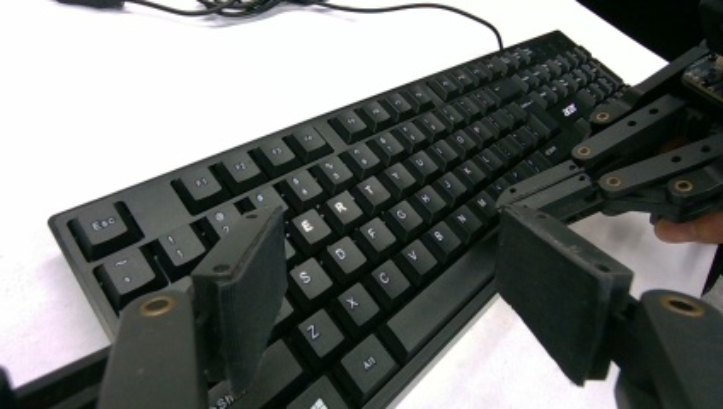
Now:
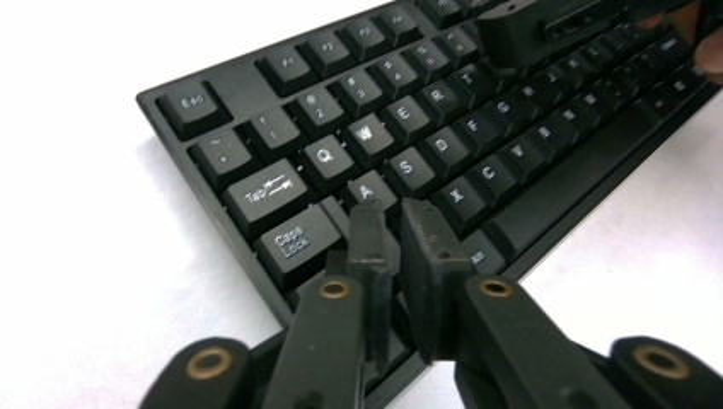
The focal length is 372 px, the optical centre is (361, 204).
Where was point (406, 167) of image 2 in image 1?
[305, 278]
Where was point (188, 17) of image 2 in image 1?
[118, 134]
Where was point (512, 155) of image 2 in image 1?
[407, 260]
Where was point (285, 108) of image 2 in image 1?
[194, 225]
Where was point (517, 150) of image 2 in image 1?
[412, 255]
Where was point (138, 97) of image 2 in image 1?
[51, 220]
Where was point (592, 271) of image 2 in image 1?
[490, 363]
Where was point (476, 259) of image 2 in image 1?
[367, 365]
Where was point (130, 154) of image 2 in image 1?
[39, 270]
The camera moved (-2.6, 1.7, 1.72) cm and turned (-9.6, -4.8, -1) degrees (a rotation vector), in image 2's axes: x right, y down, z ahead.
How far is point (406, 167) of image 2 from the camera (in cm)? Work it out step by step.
Same point in image 1: (305, 278)
Lens distortion: small
With the camera's turn undone = (305, 278) rotated by (9.6, 4.8, 1) degrees = (337, 214)
Disparity in x = 337 - 406 = -69 px
Pixels from centre = 337 - 361 = -24 px
Depth = (focal length * move right - pixels from centre * move ahead) / disparity = (372 * (-2.6) - (-24) * 1.72) / (-69) = (-967.2 - (-41.28)) / (-69) = -925.92 / (-69) = 13.4 cm
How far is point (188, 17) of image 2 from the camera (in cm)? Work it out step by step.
Same point in image 1: (118, 134)
Lens distortion: small
With the camera's turn undone = (118, 134) rotated by (9.6, 4.8, 1) degrees = (152, 68)
Disparity in y = 68 - 17 = 51 px
Pixels from centre = 68 - 204 = -136 px
Depth = (focal length * move down - pixels from centre * move ahead) / disparity = (372 * 1.7 - (-136) * 1.72) / 51 = (632.4 - (-233.92)) / 51 = 866.32 / 51 = 17.0 cm
